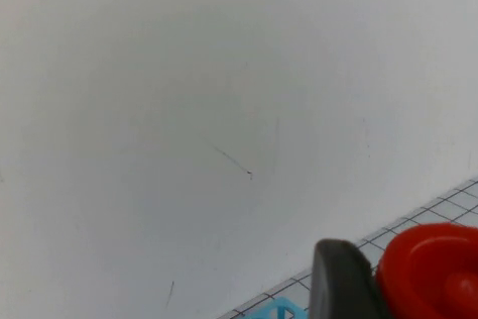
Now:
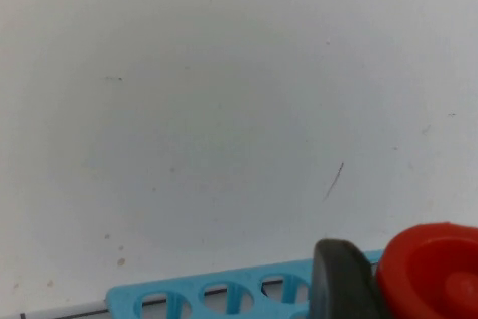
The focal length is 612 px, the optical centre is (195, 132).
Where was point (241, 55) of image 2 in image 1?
[90, 271]
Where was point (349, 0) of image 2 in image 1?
[148, 217]
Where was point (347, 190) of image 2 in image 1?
[173, 315]
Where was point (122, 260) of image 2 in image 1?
out of view
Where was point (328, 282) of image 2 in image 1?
on the gripper
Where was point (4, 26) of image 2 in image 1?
out of view
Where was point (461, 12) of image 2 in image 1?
[215, 195]
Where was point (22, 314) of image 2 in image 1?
out of view
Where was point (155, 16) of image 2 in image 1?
[34, 275]
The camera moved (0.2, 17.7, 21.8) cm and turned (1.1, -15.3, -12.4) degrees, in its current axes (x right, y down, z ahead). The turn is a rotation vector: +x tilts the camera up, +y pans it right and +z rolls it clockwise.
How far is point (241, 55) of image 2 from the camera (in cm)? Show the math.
Match in image 1: (90, 271)
Lens distortion: small
With the camera's turn undone = (90, 271) rotated by (-1.1, 15.3, 12.4) degrees = (225, 273)
Disparity in y = 273 - 55 = 218 px
Pixels from centre = 273 - 132 = 141 px
Depth = (focal length * move down - pixels from centre * move ahead) / disparity = (612 * 17.7 - 141 * 21.8) / 218 = (10832.4 - 3073.8) / 218 = 7758.6 / 218 = 35.6 cm
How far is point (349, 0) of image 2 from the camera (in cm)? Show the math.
Match in image 1: (148, 217)
Lens distortion: small
With the camera's turn undone = (148, 217) rotated by (-1.1, 15.3, 12.4) degrees = (293, 236)
Disparity in y = 236 - 0 = 236 px
Pixels from centre = 236 - 132 = 104 px
Depth = (focal length * move down - pixels from centre * move ahead) / disparity = (612 * 17.7 - 104 * 21.8) / 236 = (10832.4 - 2267.2) / 236 = 8565.2 / 236 = 36.3 cm
